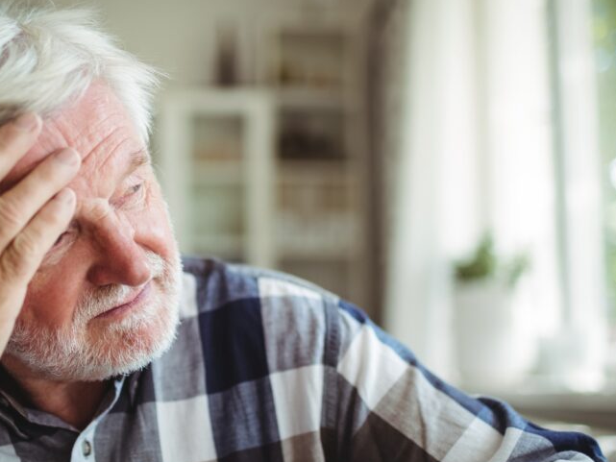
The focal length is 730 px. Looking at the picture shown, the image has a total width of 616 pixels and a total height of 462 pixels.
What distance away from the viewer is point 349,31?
14.9 feet

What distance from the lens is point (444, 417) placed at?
908 millimetres

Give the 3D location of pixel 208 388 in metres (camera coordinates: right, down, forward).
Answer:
(-0.14, 0.22, 1.00)

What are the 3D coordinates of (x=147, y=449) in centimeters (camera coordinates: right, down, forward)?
(-21, 29, 93)

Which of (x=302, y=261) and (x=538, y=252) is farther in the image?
(x=302, y=261)

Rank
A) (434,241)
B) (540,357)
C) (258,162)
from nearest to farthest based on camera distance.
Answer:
(540,357) → (434,241) → (258,162)

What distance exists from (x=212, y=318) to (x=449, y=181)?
8.20 feet

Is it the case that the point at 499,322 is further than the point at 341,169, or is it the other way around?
the point at 341,169

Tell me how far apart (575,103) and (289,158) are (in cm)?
205

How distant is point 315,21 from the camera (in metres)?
4.52

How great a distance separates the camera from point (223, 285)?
1088 mm

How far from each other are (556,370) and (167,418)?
1.89 metres

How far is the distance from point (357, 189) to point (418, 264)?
1.28 m

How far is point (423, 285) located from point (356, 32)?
226 cm

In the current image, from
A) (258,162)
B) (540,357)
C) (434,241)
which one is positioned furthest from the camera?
(258,162)

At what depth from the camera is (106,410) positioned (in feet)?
3.02

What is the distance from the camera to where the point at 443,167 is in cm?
332

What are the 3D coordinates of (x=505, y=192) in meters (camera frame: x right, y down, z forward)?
(0.89, -0.17, 3.40)

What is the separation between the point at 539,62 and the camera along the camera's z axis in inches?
121

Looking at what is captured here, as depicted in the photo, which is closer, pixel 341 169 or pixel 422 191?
pixel 422 191

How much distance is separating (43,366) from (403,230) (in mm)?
2697

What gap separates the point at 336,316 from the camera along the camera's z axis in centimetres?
103

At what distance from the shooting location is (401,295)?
3402 millimetres
